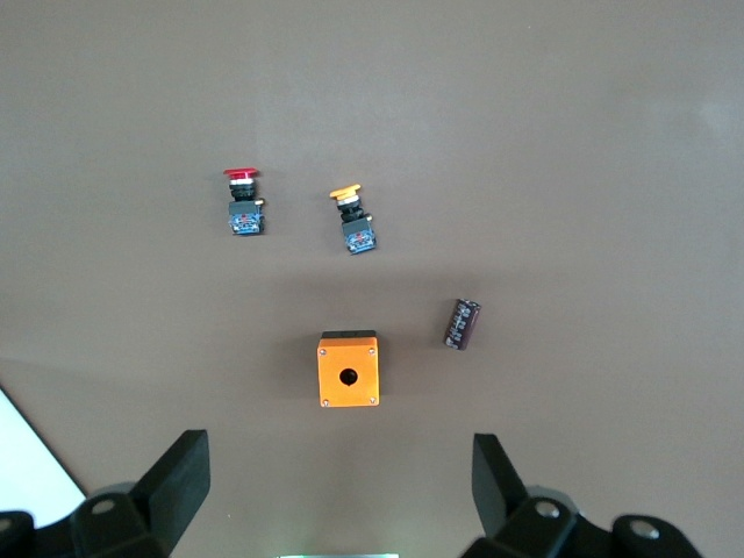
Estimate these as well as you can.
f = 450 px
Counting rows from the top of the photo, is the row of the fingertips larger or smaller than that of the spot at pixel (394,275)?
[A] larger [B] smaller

[A] larger

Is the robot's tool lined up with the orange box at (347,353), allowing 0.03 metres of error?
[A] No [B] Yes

[A] No

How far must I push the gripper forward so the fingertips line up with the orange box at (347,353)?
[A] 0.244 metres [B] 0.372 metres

[B] 0.372 metres

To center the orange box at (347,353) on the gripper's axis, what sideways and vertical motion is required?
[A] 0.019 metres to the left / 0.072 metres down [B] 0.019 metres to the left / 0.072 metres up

[A] 0.019 metres to the left / 0.072 metres down

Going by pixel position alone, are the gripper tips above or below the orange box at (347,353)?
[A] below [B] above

[A] below

